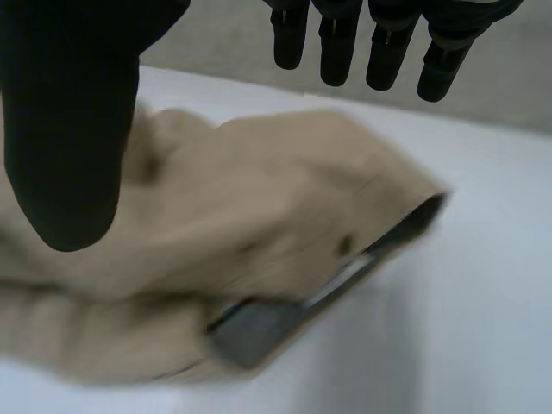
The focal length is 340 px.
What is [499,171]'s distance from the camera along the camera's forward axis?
1.486ft

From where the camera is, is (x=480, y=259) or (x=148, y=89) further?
(x=148, y=89)

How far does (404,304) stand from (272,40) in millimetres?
639

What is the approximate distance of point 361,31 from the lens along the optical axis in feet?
2.088

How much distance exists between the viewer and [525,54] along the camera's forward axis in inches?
21.47

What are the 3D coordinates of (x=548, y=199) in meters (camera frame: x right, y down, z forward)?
(0.321, -0.005, 0.392)

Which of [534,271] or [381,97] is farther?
[381,97]

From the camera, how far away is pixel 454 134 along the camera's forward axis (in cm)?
57.0

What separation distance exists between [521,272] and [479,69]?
44.0cm

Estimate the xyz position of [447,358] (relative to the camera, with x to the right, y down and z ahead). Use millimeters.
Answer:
(116, 103, 224)

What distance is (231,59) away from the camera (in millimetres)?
790

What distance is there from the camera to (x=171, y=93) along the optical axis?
72.7cm

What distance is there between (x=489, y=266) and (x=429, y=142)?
0.294 metres

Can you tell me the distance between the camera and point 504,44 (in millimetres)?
551

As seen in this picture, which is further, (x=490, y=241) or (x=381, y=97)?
(x=381, y=97)

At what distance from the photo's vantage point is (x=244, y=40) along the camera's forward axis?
0.753 m

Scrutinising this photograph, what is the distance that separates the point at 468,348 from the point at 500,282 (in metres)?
0.079
